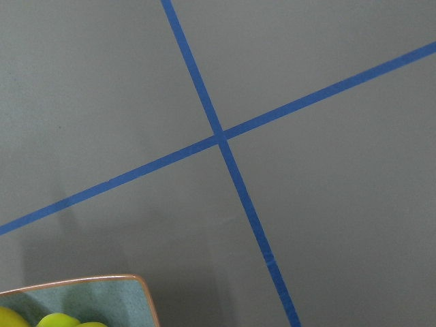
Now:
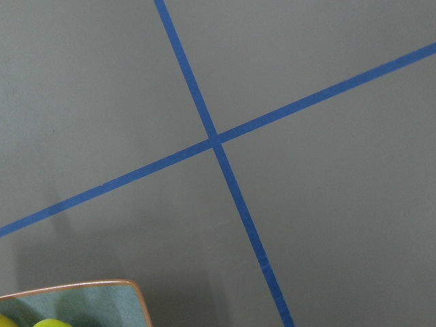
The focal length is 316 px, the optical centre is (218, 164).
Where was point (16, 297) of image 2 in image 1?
[23, 291]
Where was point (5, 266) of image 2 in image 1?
[12, 261]
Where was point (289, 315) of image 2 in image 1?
[294, 311]
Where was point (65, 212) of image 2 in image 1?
[71, 208]
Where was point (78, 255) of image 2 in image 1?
[84, 250]
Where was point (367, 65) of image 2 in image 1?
[373, 61]
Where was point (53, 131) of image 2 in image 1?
[59, 127]
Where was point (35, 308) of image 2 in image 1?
[42, 302]
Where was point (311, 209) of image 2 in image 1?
[317, 205]
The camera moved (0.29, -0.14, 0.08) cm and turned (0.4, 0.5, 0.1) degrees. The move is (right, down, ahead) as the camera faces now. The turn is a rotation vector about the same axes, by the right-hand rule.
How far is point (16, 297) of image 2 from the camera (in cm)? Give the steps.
Match in image 1: (23, 291)
Lens distortion: small
Corrected for the turn = (23, 291) rotated by (-0.4, -0.5, -0.1) degrees = (19, 295)
Disparity in x = 19 - 16 = 3 px, too small to triangulate
Depth by eye ~ 29.2 cm
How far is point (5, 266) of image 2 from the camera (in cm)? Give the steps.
Match in image 1: (12, 261)
Lens distortion: small
Corrected for the turn = (12, 261) rotated by (-0.4, -0.5, -0.1) degrees = (8, 264)
Disparity in x = 8 - 5 = 3 px, too small to triangulate
Depth by eye ~ 36.1 cm
